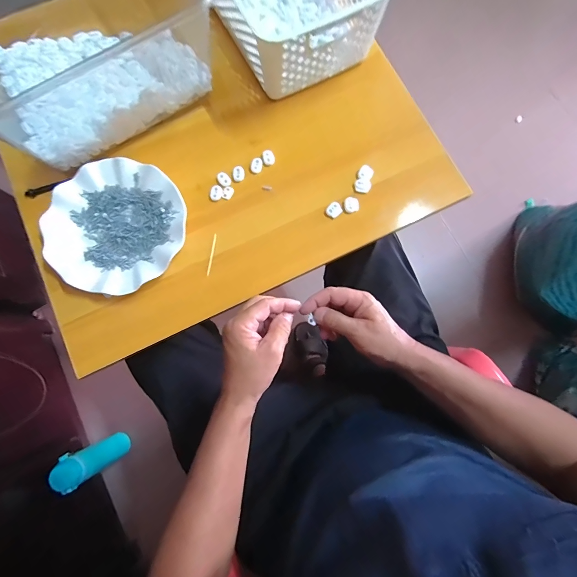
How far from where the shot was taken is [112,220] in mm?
432

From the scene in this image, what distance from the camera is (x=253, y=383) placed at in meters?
0.330

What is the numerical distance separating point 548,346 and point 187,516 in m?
0.964

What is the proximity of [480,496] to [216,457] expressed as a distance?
24.4 cm

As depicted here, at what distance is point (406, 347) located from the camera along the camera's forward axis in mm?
364

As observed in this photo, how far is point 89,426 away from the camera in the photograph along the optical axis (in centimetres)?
83.4

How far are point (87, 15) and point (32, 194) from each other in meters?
0.311

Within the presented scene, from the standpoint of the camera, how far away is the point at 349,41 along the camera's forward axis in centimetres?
44.5

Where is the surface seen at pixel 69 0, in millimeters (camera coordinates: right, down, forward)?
(-346, -455, 498)

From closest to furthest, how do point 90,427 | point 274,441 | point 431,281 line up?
point 274,441
point 90,427
point 431,281

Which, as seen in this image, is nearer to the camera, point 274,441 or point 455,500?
point 455,500

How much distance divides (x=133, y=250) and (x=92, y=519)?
2.369 ft

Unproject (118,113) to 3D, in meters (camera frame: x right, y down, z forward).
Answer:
(-0.221, -0.228, 0.411)

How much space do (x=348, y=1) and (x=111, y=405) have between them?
103.1cm

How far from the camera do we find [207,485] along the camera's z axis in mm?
319

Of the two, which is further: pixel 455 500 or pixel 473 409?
pixel 473 409

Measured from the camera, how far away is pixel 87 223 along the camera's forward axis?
0.435 metres

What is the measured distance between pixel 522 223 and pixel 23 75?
1158 mm

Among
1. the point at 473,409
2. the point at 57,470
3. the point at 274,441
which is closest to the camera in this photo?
the point at 473,409

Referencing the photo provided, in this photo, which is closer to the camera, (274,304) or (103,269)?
(274,304)

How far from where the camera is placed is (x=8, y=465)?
626mm

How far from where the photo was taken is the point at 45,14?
1.614ft

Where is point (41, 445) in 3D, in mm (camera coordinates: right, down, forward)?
(-550, 351, 704)
